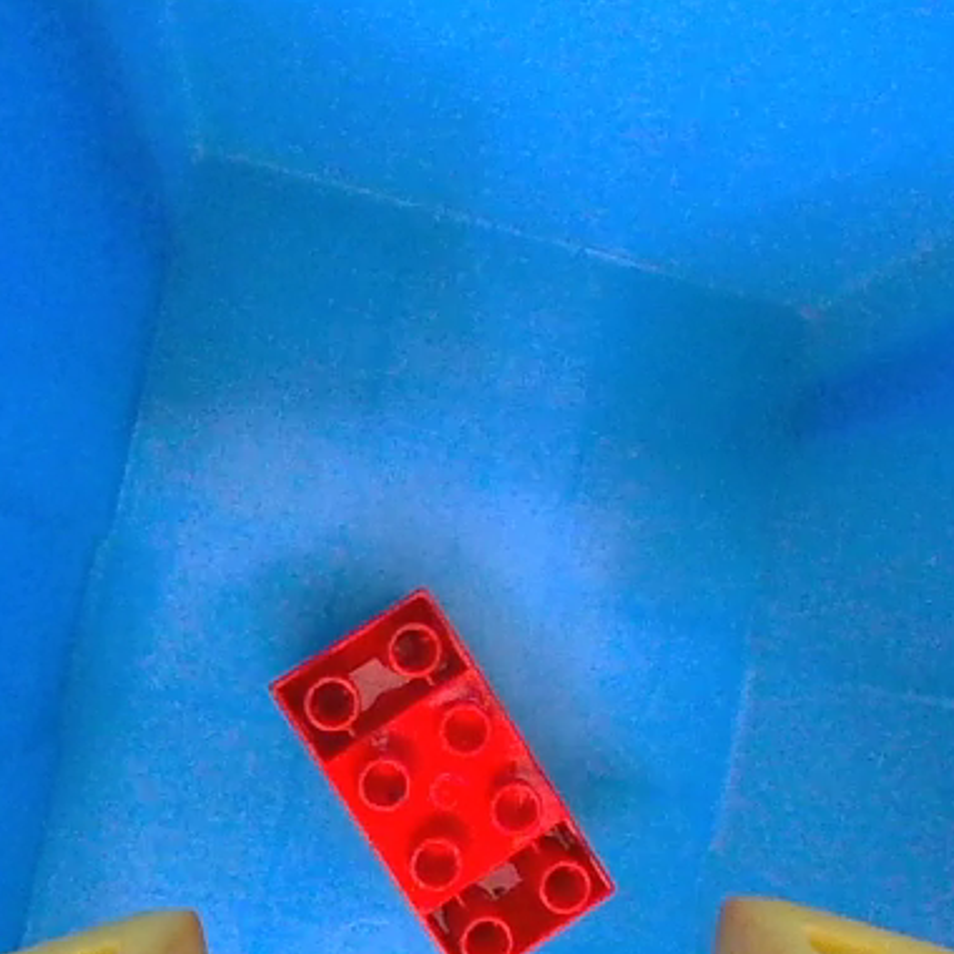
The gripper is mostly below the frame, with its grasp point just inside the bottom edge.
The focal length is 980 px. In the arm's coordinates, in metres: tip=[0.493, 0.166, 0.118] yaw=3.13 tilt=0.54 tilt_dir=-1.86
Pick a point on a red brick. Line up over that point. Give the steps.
Red brick: pixel (445, 824)
Where the gripper would land: (392, 823)
Offset right in the image ~ 0.009 m
Offset up in the image ~ 0.000 m
Image right, in the arm's axes = (cos(yaw), sin(yaw)) = (cos(3.13), sin(3.13)) = (-1.000, 0.012)
Image up, in the arm's axes = (-sin(yaw), cos(yaw)) = (-0.012, -1.000)
Move = offset right * image right + offset up * image up = 0.009 * (-1.000, 0.012) + 0.000 * (-0.012, -1.000) = (-0.009, 0.000) m
Target = tip + move = (0.493, 0.166) + (-0.009, 0.000) = (0.484, 0.166) m
Distance to move = sqrt((-0.009)**2 + 0.000**2) = 0.009 m
Lined up before moving (within 0.02 m)? 0.009 < 0.02, so yes
